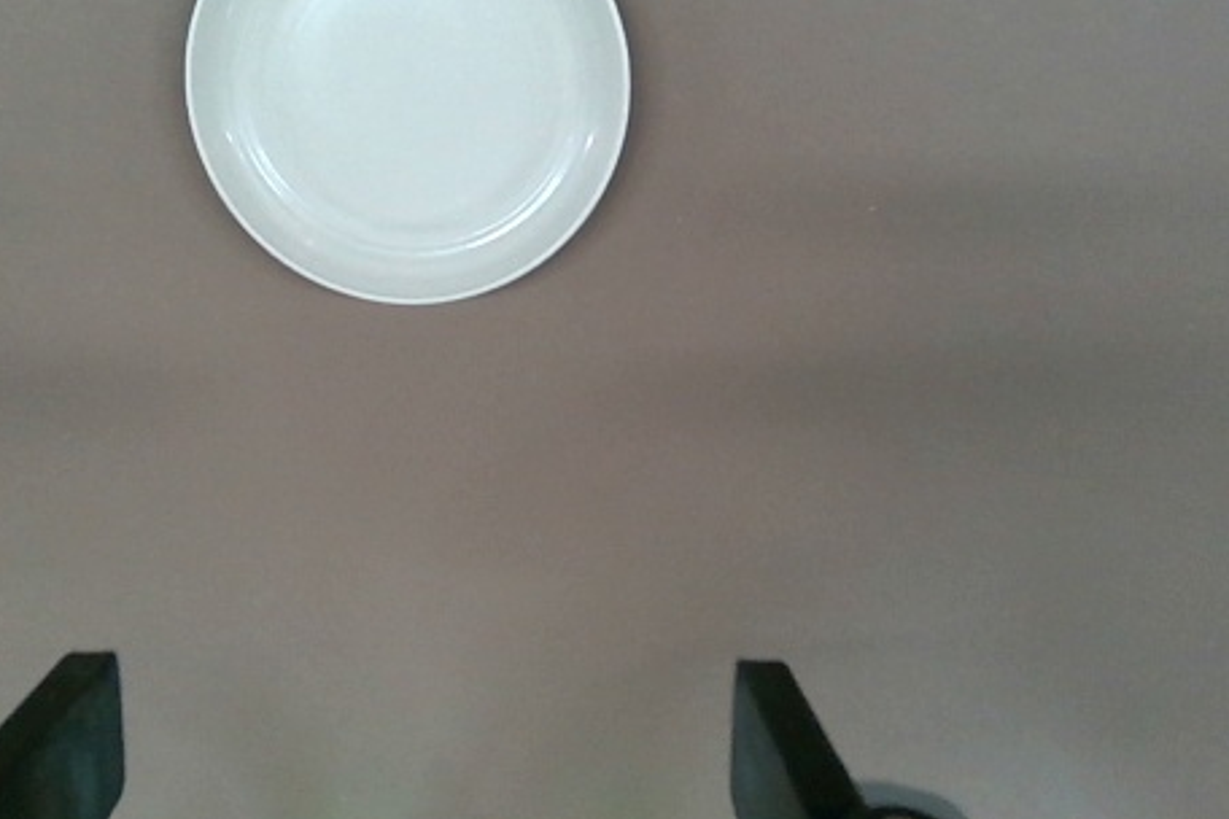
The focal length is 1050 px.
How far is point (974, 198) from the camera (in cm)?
50.2
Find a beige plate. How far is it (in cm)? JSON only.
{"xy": [405, 79], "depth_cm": 48.3}
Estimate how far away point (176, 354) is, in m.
0.534
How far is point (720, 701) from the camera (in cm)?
60.1
